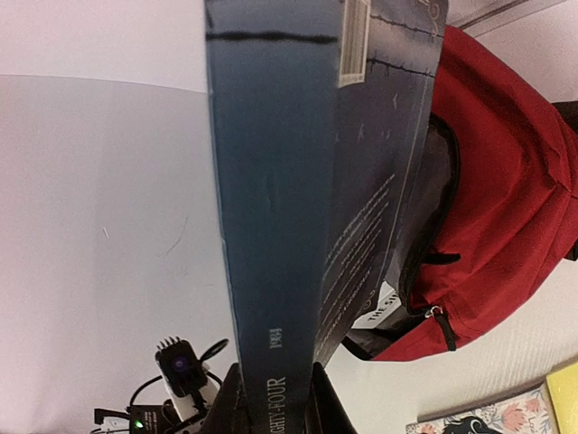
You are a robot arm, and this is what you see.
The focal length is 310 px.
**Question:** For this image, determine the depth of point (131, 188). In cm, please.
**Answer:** 68.4 cm.

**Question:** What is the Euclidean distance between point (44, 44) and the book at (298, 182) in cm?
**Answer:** The distance is about 72.2 cm.

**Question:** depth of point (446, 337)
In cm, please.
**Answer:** Its depth is about 26.1 cm.

